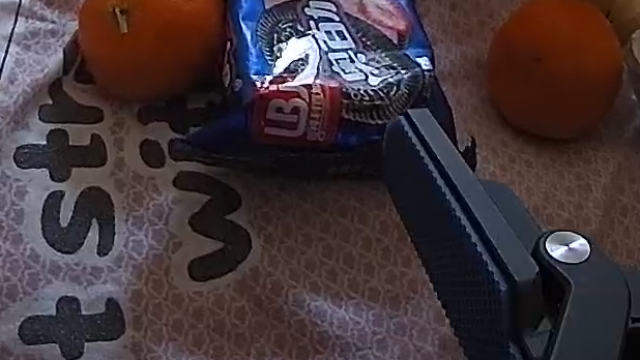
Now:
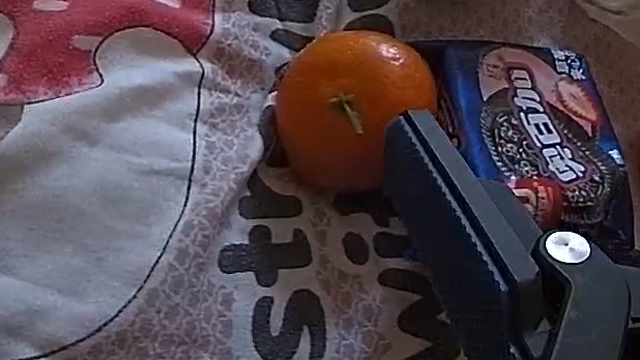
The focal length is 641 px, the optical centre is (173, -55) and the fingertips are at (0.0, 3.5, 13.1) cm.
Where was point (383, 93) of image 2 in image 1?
[159, 2]
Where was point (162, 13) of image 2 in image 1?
out of view
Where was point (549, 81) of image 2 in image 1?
out of view
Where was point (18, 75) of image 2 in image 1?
out of view
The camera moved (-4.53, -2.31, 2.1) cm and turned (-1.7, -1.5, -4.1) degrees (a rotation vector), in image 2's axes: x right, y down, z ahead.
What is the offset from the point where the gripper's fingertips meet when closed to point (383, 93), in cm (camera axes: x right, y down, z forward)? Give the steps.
In image 1: (159, 2)
Lens distortion: large, but it has little effect on this depth
With the camera's turn undone = (159, 2) rotated by (1.7, 1.5, 4.1) degrees = (172, -18)
Parallax in x = 172 - 383 = -211 px
Pixels from centre = 172 - 173 = -1 px
Depth = (focal length * move right - pixels from centre * move ahead) / parallax = (641 * (-4.53) - (-1) * 2.1) / (-211) = (-2903.73 - (-2.1)) / (-211) = -2901.63 / (-211) = 13.8 cm
Right of the camera ≈ 4.7 cm
Down from the camera ≈ 3.3 cm
From the fingertips = (right, down, depth) - fingertips = (4.7, 3.3, 13.8) - (0.0, 3.5, 13.1) = (4.7, -0.2, 0.7) cm
Between the fingers? maybe
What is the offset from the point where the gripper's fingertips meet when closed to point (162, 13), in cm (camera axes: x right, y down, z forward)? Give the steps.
In image 1: out of view, so can't triangulate
Depth by eye ≈ 16.0 cm
Right of the camera = (x - centre x) * depth / focal length = (162 - 173) * 16.0 / 641 = -0.3 cm
Down from the camera = (y - centre y) * depth / focal length = (13 - (-55)) * 16.0 / 641 = 1.7 cm
From the fingertips = (right, down, depth) - fingertips = (-0.3, 1.7, 16.0) - (0.0, 3.5, 13.1) = (-0.3, -1.8, 2.9) cm
Between the fingers? no
